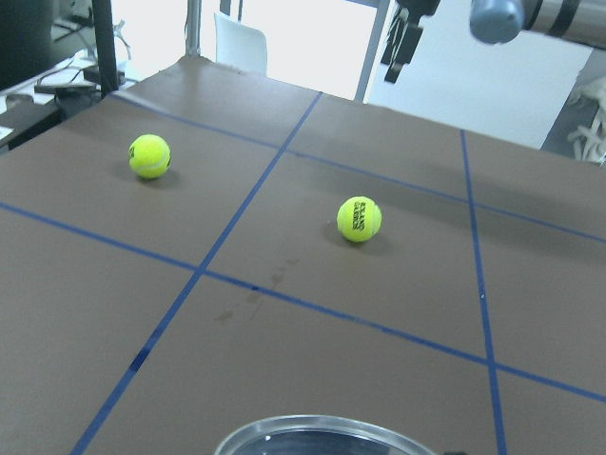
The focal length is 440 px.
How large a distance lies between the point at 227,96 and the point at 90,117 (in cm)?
33.5

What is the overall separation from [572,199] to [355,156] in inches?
19.65

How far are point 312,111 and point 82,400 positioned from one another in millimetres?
859

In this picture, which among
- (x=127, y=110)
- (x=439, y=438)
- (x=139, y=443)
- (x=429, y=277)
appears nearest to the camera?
(x=139, y=443)

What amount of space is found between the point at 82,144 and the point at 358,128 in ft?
2.000

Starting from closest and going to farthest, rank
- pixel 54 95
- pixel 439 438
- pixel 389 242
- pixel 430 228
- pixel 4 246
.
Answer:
pixel 439 438 → pixel 4 246 → pixel 389 242 → pixel 430 228 → pixel 54 95

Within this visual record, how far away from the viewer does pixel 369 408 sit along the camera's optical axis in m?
0.476

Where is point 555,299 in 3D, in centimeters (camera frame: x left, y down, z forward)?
(-39.4, 11.2, 68.9)

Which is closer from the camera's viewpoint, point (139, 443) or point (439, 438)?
point (139, 443)

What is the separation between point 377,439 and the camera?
37.7cm

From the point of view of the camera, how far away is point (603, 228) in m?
0.907

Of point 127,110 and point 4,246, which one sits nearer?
point 4,246

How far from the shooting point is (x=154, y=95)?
101.4cm

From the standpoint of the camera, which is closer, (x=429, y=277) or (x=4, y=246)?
(x=4, y=246)

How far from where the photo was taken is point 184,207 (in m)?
0.701

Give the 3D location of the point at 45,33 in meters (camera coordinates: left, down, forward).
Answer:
(0.525, -0.395, 0.896)

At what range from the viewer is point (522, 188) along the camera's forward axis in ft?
3.221

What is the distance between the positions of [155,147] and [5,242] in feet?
0.841

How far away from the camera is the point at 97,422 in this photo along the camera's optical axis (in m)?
0.412

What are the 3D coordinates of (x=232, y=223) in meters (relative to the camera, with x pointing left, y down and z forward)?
(0.111, -0.007, 0.693)

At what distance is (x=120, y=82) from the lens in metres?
1.150

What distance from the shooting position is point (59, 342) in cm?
47.1

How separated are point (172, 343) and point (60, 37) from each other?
801 mm
